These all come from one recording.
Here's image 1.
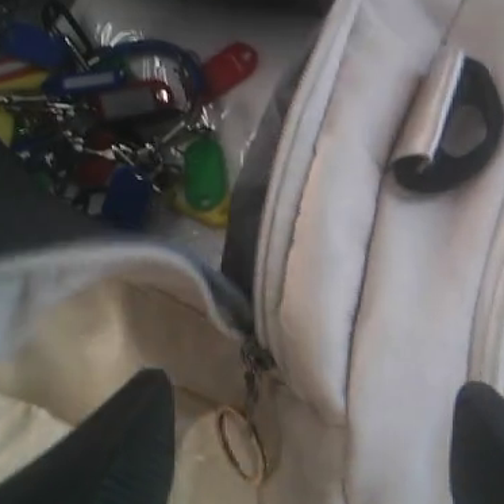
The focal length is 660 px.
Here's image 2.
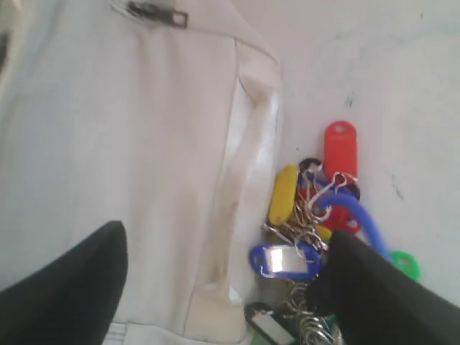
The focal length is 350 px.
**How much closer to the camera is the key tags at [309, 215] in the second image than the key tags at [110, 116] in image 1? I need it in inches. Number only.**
9.3

